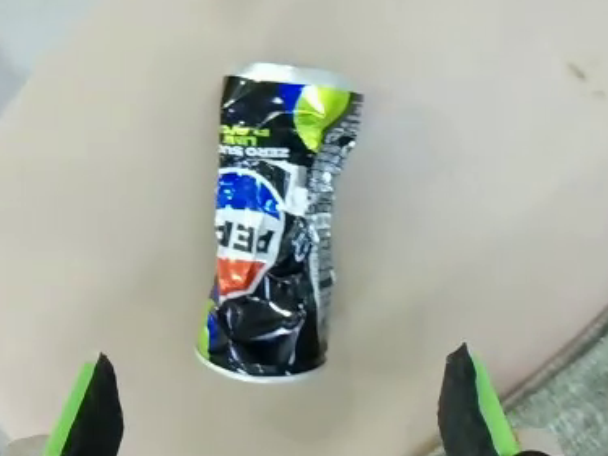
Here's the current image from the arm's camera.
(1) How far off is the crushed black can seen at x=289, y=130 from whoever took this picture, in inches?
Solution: 7.6 inches from the camera.
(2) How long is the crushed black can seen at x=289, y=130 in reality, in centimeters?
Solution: 10.8 centimeters, roughly.
